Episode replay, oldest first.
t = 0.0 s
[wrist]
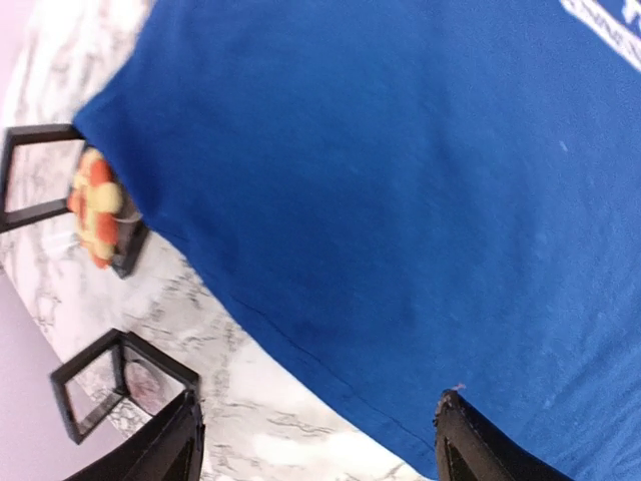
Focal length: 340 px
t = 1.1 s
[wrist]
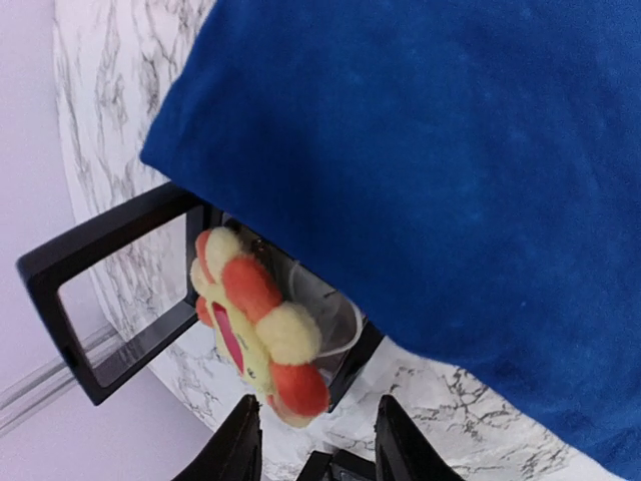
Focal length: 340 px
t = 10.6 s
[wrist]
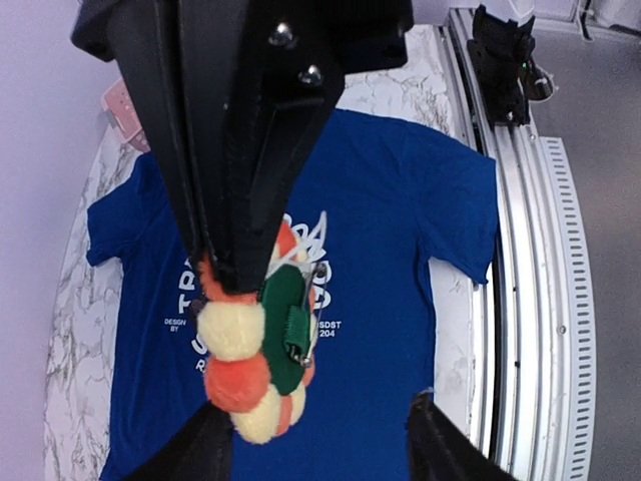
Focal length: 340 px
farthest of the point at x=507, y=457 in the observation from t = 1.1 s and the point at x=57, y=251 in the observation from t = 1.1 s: point at x=507, y=457 in the observation from t = 1.1 s
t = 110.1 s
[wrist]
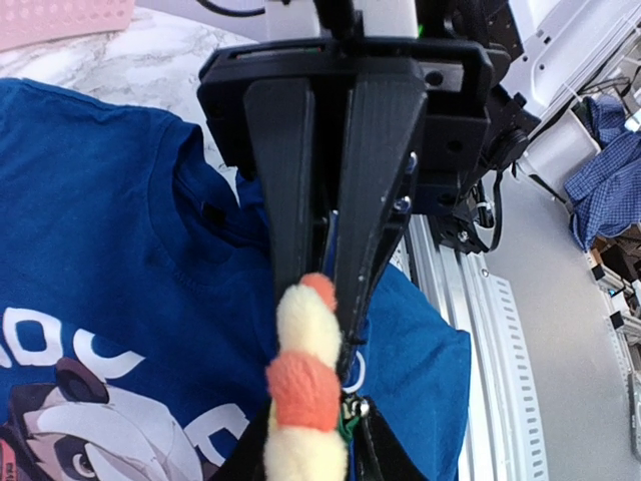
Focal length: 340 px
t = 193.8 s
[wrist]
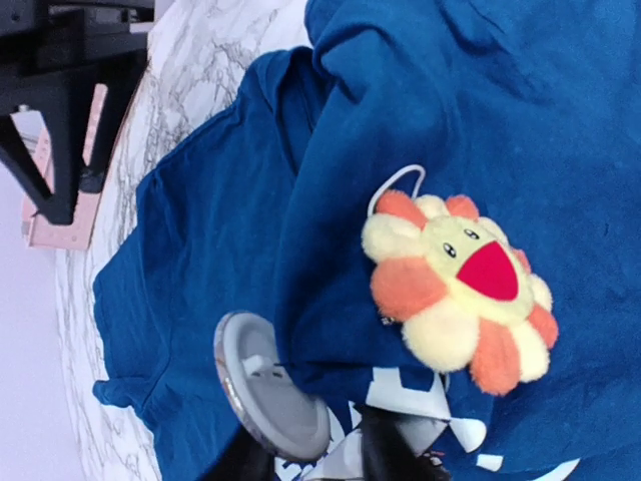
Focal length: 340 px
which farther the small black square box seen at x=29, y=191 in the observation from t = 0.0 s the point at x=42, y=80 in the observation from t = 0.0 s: small black square box seen at x=29, y=191 in the observation from t = 0.0 s
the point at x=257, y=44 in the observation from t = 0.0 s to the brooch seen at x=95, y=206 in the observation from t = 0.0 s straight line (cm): 12.0
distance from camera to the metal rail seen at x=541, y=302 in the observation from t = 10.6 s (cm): 35.2
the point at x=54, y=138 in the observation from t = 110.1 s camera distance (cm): 17.6
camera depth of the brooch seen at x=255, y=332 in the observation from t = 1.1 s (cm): 8.5
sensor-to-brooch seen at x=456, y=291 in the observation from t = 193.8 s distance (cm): 7.8
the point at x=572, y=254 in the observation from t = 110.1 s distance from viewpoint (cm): 52.3
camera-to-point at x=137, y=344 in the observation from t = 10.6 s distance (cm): 44.1
